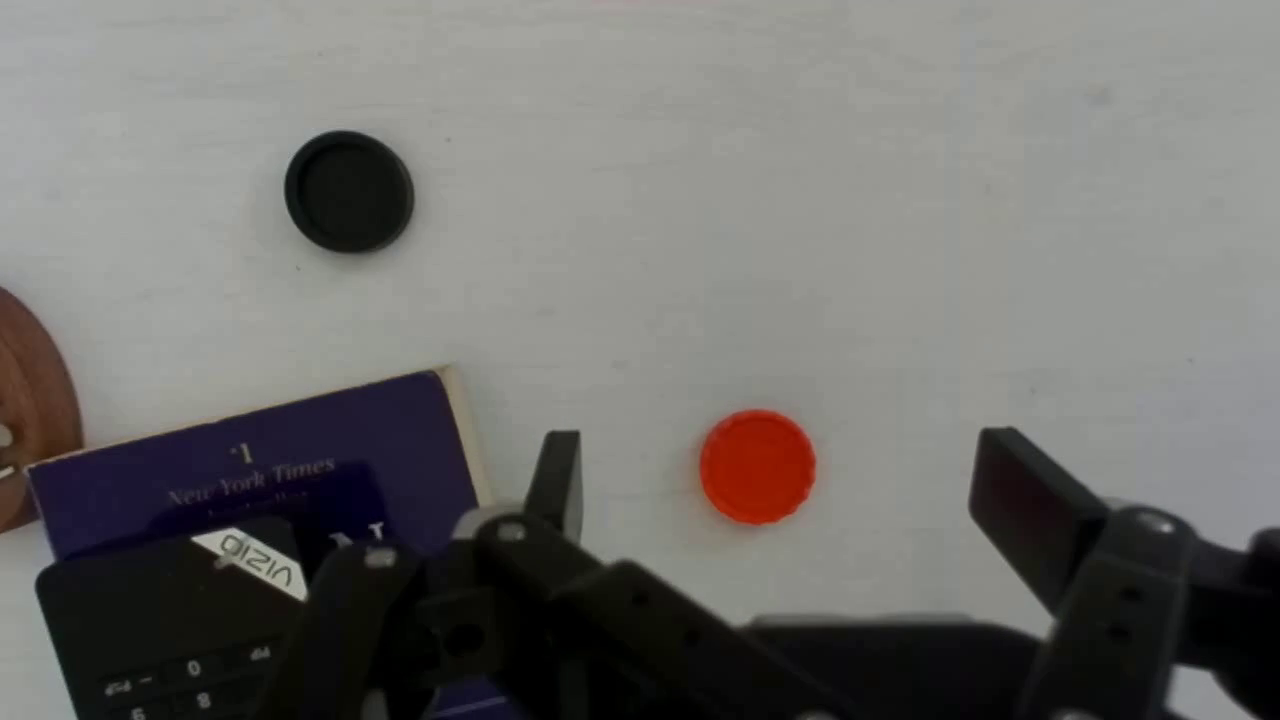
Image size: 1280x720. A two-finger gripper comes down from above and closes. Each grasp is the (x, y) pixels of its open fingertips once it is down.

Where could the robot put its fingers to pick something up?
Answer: [[325, 289], [387, 99]]

